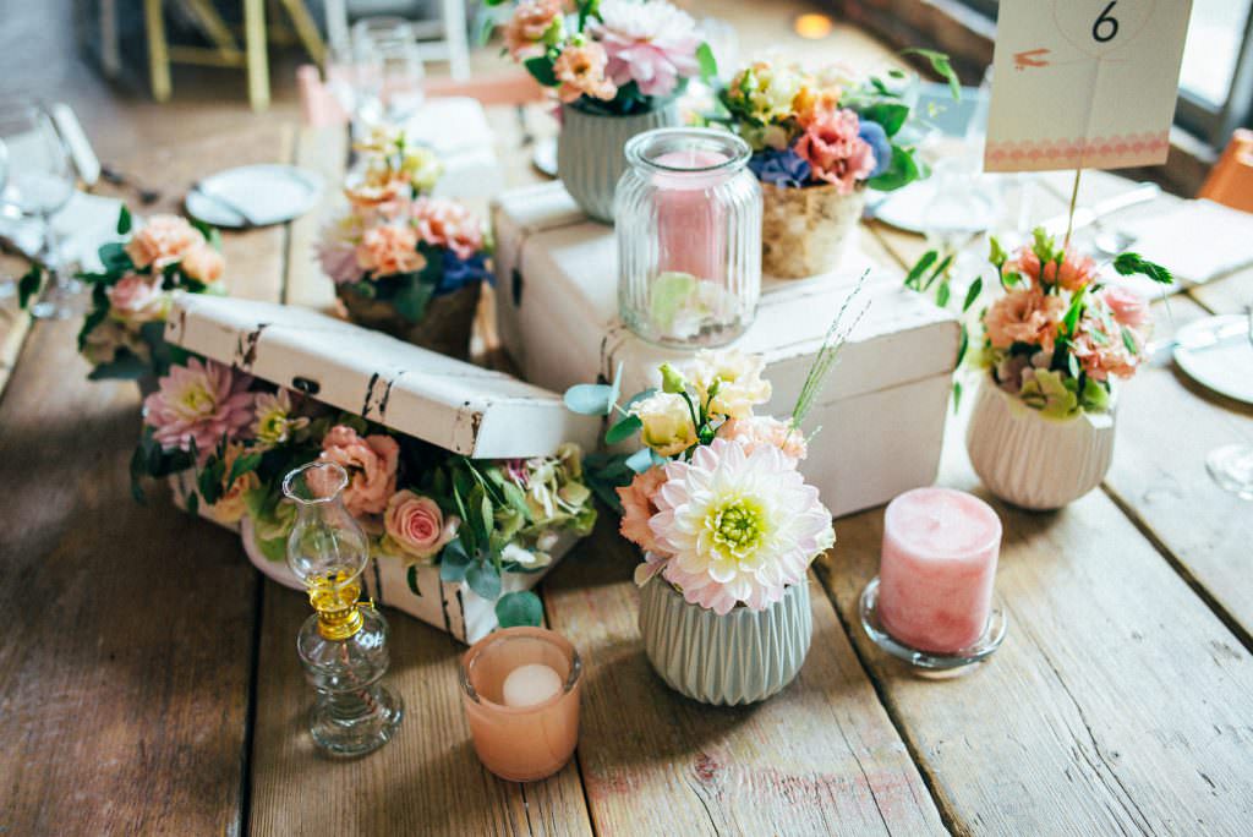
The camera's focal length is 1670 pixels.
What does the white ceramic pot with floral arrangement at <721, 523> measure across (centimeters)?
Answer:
11.3 centimeters
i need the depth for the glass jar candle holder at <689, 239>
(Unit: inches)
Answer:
41.0 inches
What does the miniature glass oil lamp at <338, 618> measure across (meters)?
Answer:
0.044 meters
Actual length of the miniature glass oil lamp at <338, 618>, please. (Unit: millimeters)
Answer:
165 millimeters
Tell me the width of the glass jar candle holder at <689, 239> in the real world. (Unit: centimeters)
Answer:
8.9 centimeters
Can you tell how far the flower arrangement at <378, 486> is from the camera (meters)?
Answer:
0.991 meters
